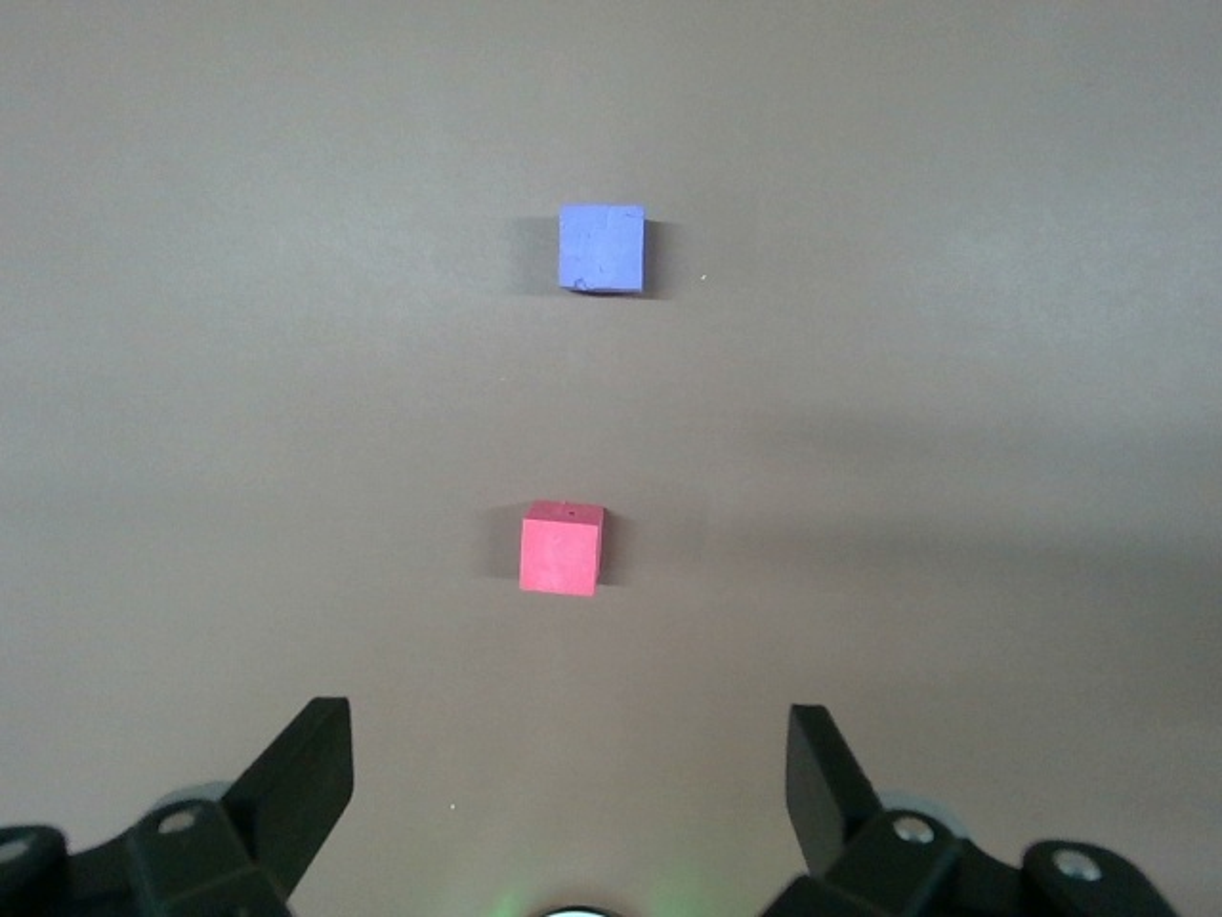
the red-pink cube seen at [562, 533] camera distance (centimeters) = 58.1
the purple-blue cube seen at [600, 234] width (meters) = 0.060
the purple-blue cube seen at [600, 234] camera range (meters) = 0.537
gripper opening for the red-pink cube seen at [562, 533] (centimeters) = 6.0
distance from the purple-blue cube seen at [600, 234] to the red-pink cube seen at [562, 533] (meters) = 0.228
